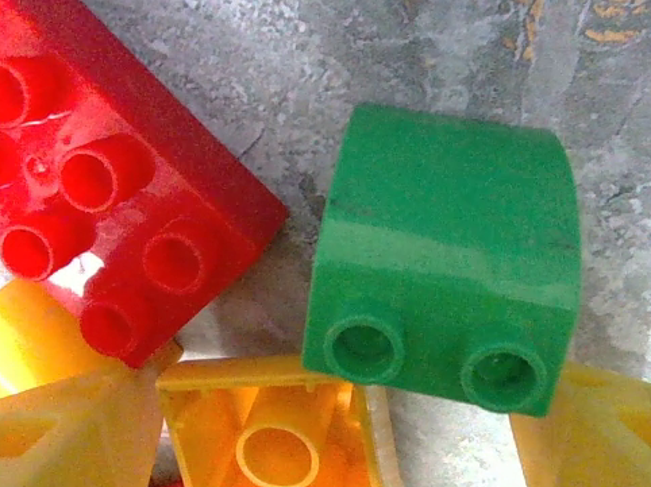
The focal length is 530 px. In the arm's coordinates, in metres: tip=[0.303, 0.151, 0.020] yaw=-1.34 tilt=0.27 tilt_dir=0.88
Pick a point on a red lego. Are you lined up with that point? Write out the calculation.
Red lego: at (35, 126)
Spot straight below the gripper: (336, 383)
Offset right in the image ≈ -0.042 m
Offset up in the image ≈ 0.048 m
Image right, in the arm's axes = (cos(yaw), sin(yaw)) = (cos(-1.34), sin(-1.34)) = (0.229, -0.973)
Image up, in the arm's axes = (-sin(yaw), cos(yaw)) = (0.973, 0.229)
Move = offset right * image right + offset up * image up = -0.042 * (0.229, -0.973) + 0.048 * (0.973, 0.229) = (0.037, 0.052) m
New position = tip + move = (0.303, 0.151) + (0.037, 0.052) = (0.340, 0.203) m
Distance to move = sqrt(0.037^2 + 0.052^2) = 0.064 m
Lined up (within 0.02 m)? 0.064 >= 0.02, so no
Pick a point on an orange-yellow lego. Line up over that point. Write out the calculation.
Orange-yellow lego: at (269, 433)
Spot straight below the gripper: (336, 383)
Offset right in the image ≈ -0.009 m
Offset up in the image ≈ -0.003 m
Image right, in the arm's axes = (cos(yaw), sin(yaw)) = (cos(-1.34), sin(-1.34)) = (0.229, -0.973)
Image up, in the arm's axes = (-sin(yaw), cos(yaw)) = (0.973, 0.229)
Move = offset right * image right + offset up * image up = -0.009 * (0.229, -0.973) + (-0.003) * (0.973, 0.229) = (-0.005, 0.008) m
New position = tip + move = (0.303, 0.151) + (-0.005, 0.008) = (0.298, 0.159) m
Distance to move = sqrt((-0.005)^2 + 0.008^2) = 0.009 m
Already lined up (within 0.02 m)? 0.009 < 0.02, so yes
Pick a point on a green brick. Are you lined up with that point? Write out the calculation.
Green brick: at (446, 288)
Spot straight below the gripper: (336, 383)
Offset right in the image ≈ 0.017 m
Offset up in the image ≈ 0.030 m
Image right, in the arm's axes = (cos(yaw), sin(yaw)) = (cos(-1.34), sin(-1.34)) = (0.229, -0.973)
Image up, in the arm's axes = (-sin(yaw), cos(yaw)) = (0.973, 0.229)
Move = offset right * image right + offset up * image up = 0.017 * (0.229, -0.973) + 0.030 * (0.973, 0.229) = (0.033, -0.010) m
New position = tip + move = (0.303, 0.151) + (0.033, -0.010) = (0.336, 0.141) m
Distance to move = sqrt(0.033^2 + (-0.010)^2) = 0.034 m
Lined up (within 0.02 m)? 0.034 >= 0.02, so no
